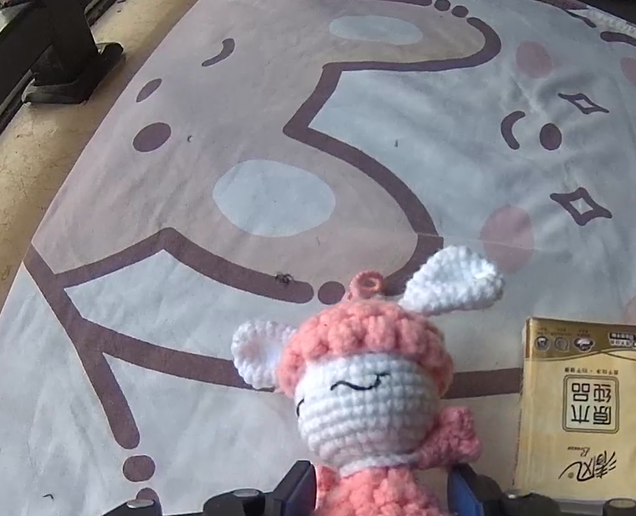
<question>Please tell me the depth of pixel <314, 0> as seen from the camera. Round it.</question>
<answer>I'd say 35cm.</answer>
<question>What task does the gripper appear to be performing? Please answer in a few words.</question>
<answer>Grasping a crocheted doll</answer>
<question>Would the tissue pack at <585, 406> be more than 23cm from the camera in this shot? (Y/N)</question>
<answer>N.</answer>
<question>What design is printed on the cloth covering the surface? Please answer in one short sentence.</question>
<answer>The cloth is printed with cartoon-style faces and shapes outlined in thick brownish-purple lines.</answer>
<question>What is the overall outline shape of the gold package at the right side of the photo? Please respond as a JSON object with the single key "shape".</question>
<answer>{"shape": "rectangular"}</answer>
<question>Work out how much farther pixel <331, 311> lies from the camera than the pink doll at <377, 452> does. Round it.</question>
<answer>Something like 2cm.</answer>
